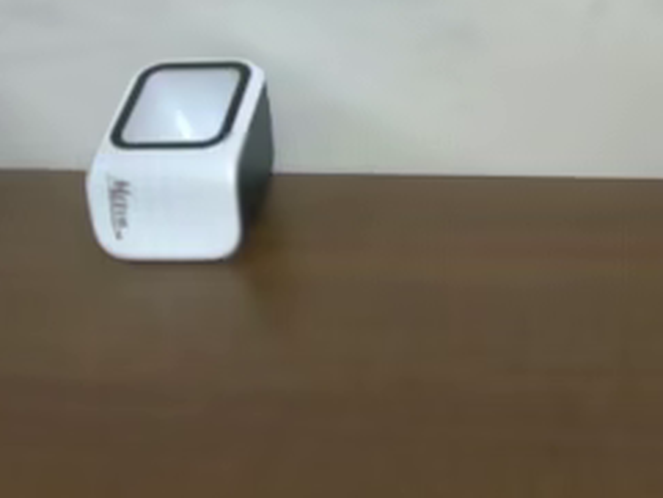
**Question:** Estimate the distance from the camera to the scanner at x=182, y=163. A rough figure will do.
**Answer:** about 533 mm

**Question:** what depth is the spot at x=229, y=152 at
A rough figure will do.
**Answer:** about 535 mm

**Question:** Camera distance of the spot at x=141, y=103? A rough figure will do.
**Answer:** about 585 mm

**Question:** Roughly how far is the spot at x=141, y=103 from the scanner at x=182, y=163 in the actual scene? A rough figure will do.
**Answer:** about 75 mm

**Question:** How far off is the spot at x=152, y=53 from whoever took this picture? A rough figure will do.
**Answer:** about 655 mm

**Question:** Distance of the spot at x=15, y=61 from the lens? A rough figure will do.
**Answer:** about 687 mm

